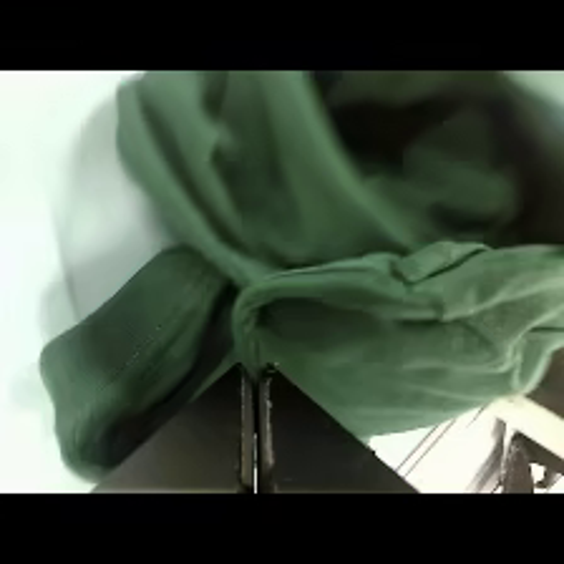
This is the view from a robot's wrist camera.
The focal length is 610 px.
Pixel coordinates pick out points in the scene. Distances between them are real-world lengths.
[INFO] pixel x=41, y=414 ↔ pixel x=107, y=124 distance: 9.8 centimetres
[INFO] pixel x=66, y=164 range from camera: 18.7 centimetres
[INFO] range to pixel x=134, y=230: 21.1 centimetres
